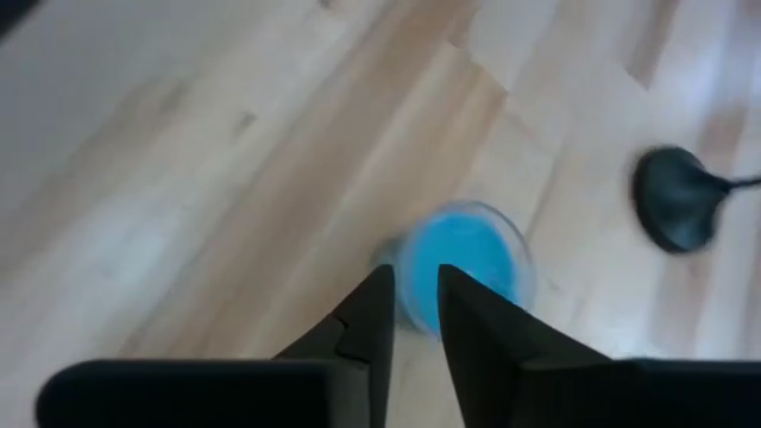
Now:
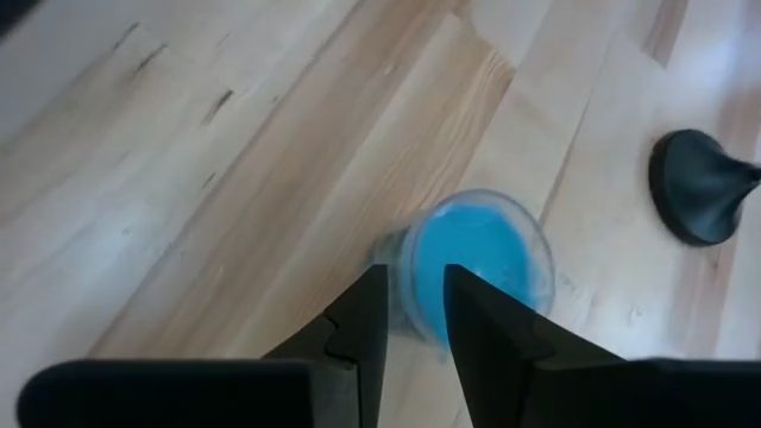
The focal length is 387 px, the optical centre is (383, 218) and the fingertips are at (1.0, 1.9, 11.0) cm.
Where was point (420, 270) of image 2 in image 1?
[418, 269]
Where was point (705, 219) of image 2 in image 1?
[683, 229]
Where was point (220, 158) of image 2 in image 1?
[243, 172]
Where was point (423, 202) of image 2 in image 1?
[422, 210]
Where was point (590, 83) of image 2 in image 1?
[577, 103]
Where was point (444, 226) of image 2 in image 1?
[439, 231]
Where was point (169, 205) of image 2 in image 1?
[200, 212]
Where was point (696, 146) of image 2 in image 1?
[674, 163]
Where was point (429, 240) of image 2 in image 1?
[426, 243]
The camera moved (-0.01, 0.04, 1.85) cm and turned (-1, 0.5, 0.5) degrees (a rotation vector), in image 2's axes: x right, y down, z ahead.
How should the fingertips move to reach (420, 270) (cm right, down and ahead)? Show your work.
Match in image 1: (418, 269)
Lens distortion: small
Without the rotation = (418, 269) rotated by (1, -0.5, -0.5) degrees = (415, 262)
Parallax in y = 262 − 270 = -8 px, too small to triangulate
Estimated depth ≈ 13.0 cm
Right of the camera = (x − centre x) × depth / focal length = (420 − 383) × 13.0 / 387 = 1.2 cm
Down from the camera = (y − centre y) × depth / focal length = (270 − 218) × 13.0 / 387 = 1.7 cm
From the fingertips = (right, down, depth) − fingertips = (1.2, 1.7, 13.0) − (1.0, 1.9, 11.0) = (0.2, -0.2, 2.0) cm
Between the fingers? no
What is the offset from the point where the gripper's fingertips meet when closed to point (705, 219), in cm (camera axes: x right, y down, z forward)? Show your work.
Match in image 1: (683, 229)
Lens distortion: small
Without the rotation = (683, 229) rotated by (1, -0.5, -0.5) degrees = (678, 220)
Parallax in x = 678 − 705 = -27 px
Pixels from centre = 678 − 383 = 295 px
Depth = (focal length × move right − pixels from centre × move ahead) / parallax = (387 × (-0.01) − 295 × 1.85) / (-27) = (-3.87 − 545.75) / (-27) = -549.62 / (-27) = 20.4 cm
Right of the camera ≈ 17.3 cm
Down from the camera ≈ 0.1 cm
From the fingertips = (right, down, depth) − fingertips = (17.3, 0.1, 20.4) − (1.0, 1.9, 11.0) = (16.3, -1.8, 9.4) cm
Between the fingers? no
